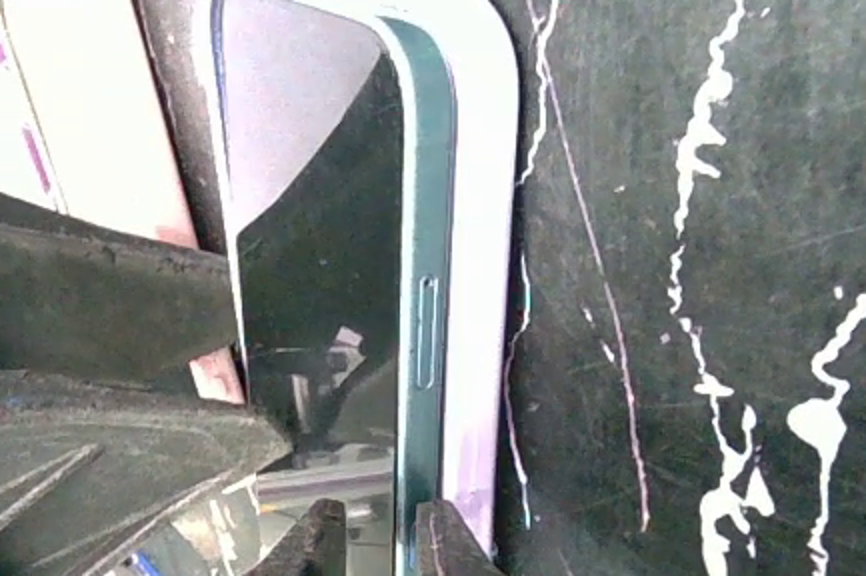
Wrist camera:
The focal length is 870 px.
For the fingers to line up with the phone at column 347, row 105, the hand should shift 0.3 centimetres left.
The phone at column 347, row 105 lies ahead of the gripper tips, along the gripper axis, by 3.7 centimetres.
